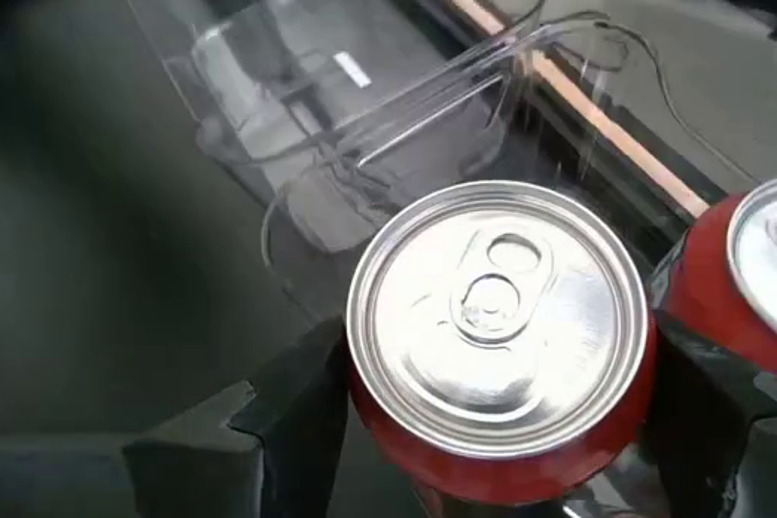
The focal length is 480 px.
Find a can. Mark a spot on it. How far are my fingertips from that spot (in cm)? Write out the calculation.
Where the fingertips would meet: pixel (473, 340), depth ≈ 10.9 cm
Can: pixel (500, 329), depth ≈ 8.7 cm
Forward = object depth − fingertip depth = 8.7 − 10.9 = -2.2 cm
Right of the fingertips ≈ 0.3 cm
Down from the fingertips ≈ -0.6 cm
Total distance = √(forward² + right² + down²) = √((-2.2)² + 0.3² + (-0.6)²) = 2.3 cm
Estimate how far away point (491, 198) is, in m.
0.099
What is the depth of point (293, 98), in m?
0.334
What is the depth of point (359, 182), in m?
0.300
